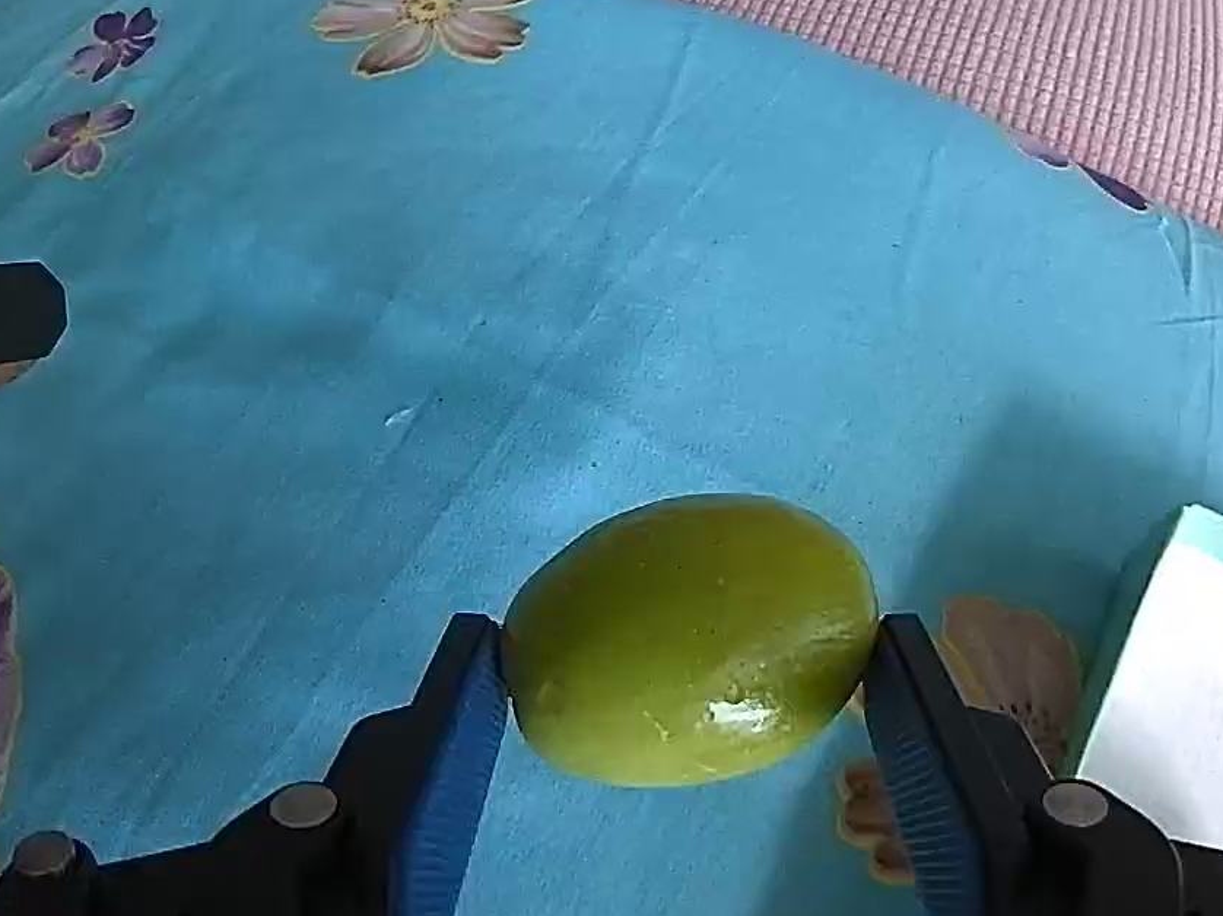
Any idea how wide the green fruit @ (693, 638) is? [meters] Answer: About 0.048 m across.
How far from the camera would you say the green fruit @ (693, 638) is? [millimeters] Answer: Roughly 103 mm.
